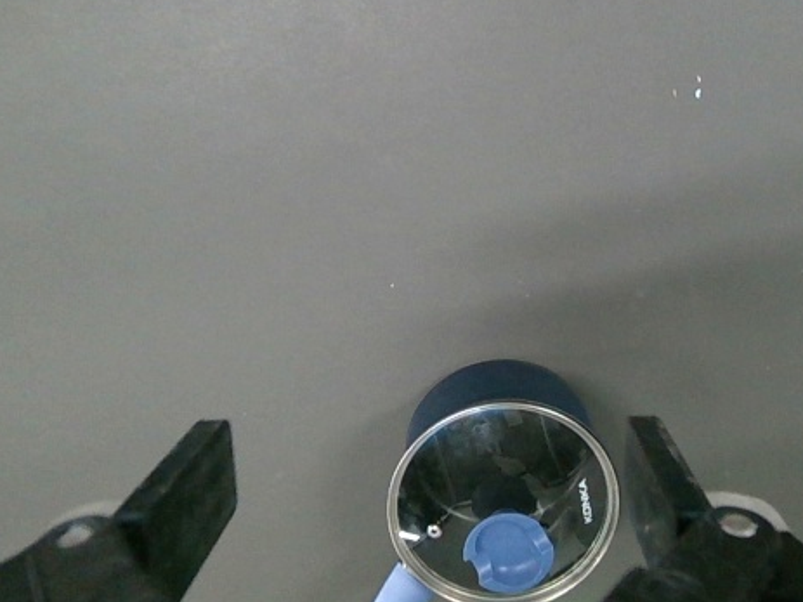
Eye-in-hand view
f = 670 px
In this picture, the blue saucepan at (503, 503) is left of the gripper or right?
Right.

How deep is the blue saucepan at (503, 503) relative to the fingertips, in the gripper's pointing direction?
29.9 centimetres.

